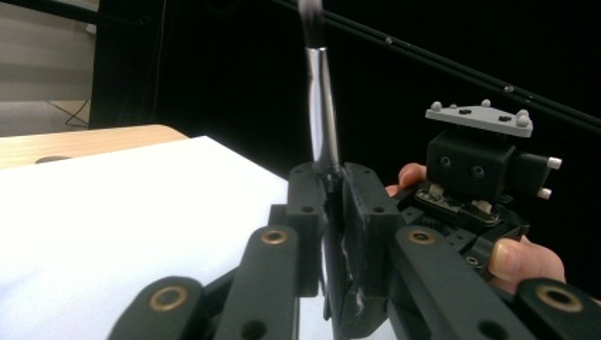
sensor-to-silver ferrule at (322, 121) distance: 9.2 centimeters.
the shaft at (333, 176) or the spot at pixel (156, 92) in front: The shaft at (333, 176).
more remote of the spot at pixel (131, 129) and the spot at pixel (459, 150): The spot at pixel (131, 129).
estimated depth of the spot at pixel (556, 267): 16.1 centimeters.
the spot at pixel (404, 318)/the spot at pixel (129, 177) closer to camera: The spot at pixel (404, 318).
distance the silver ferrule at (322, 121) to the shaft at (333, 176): 1.8 centimeters.
